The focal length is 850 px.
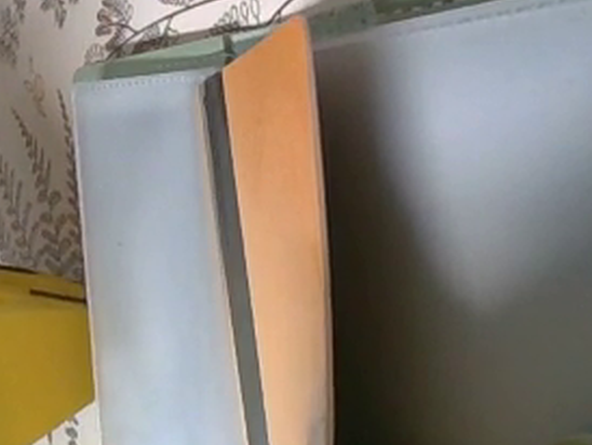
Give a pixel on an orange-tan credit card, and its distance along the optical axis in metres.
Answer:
[275,247], 0.102 metres

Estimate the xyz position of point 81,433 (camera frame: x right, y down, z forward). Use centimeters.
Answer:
(-5.7, 5.6, 22.8)

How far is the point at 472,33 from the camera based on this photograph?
0.083 m

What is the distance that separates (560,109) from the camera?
0.247 ft

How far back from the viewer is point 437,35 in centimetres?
8.6

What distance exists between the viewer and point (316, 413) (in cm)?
9.4

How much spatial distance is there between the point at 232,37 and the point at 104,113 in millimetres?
36

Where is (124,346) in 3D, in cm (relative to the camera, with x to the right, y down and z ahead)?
(-3.2, 2.3, 15.8)

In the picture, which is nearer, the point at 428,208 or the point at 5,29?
the point at 428,208

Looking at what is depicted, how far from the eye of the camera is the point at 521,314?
0.083m

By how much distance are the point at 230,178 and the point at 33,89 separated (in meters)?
0.132

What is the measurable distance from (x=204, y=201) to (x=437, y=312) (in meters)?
0.045

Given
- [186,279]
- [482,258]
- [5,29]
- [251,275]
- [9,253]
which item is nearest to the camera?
[482,258]

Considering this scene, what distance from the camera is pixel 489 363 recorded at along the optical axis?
8.7 centimetres

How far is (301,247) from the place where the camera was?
9.5 cm

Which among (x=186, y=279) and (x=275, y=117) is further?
(x=186, y=279)

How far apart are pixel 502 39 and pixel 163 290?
0.267 ft

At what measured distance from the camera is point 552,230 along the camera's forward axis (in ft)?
0.257
